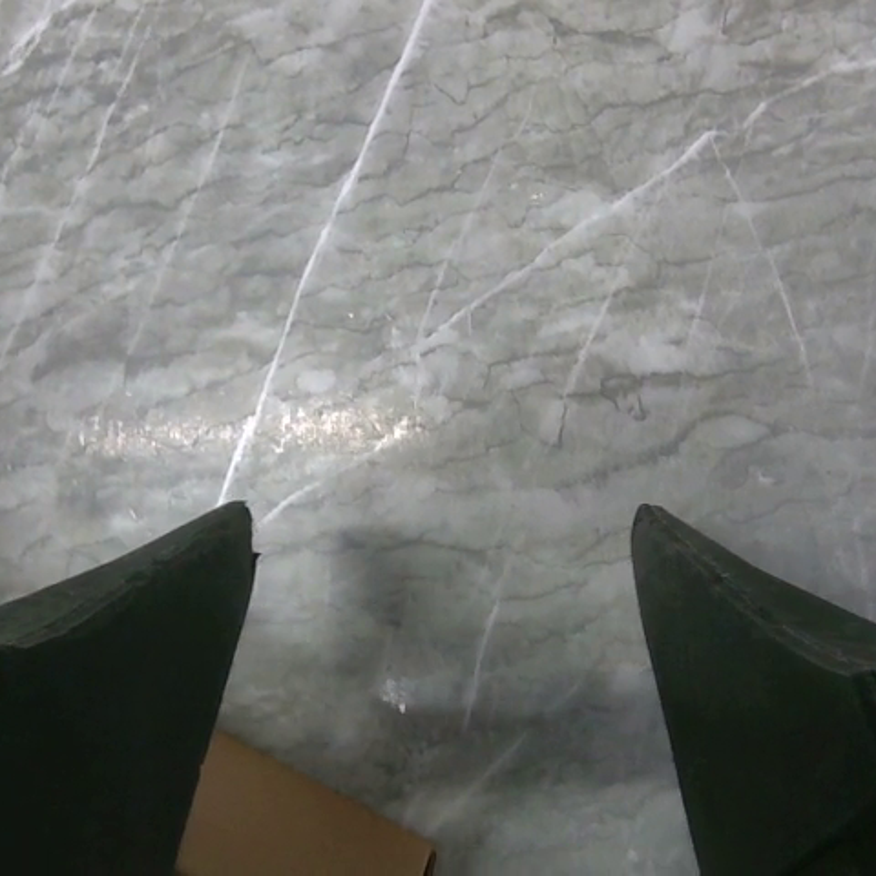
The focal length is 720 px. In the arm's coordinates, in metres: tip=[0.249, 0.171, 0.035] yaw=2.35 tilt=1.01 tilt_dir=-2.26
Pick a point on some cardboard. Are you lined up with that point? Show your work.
Cardboard: pixel (333, 840)
Where the gripper would land if lowered straight down: (463, 523)
Gap right in the picture ≈ -0.029 m
Gap up in the picture ≈ -0.074 m
Picture right, in the arm's axes = (cos(yaw), sin(yaw)) = (cos(2.35), sin(2.35)) = (-0.703, 0.711)
Picture up, in the arm's axes = (-sin(yaw), cos(yaw)) = (-0.711, -0.703)
Move = gap right × picture right + gap up × picture up = -0.029 × (-0.703, 0.711) + (-0.074) × (-0.711, -0.703) = (0.073, 0.031) m
New position = tip + move = (0.249, 0.171) + (0.073, 0.031) = (0.322, 0.202) m
Distance to move = √(0.073² + 0.031²) = 0.079 m
Lined up (within 0.02 m)? 0.079 ≥ 0.02, so no
